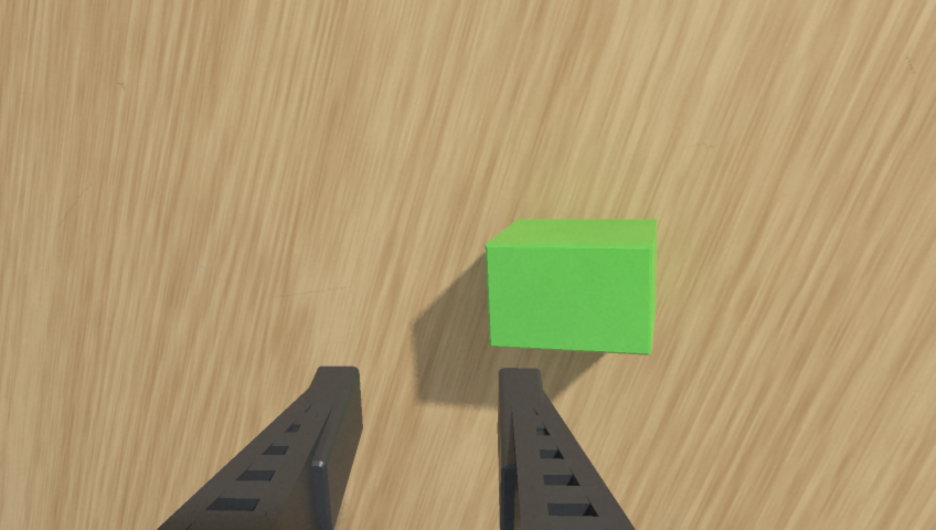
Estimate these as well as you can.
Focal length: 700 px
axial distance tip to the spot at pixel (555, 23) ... 112 mm
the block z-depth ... 182 mm
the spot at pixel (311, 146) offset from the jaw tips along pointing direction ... 128 mm
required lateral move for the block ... Right
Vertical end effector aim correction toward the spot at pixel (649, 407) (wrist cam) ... Down
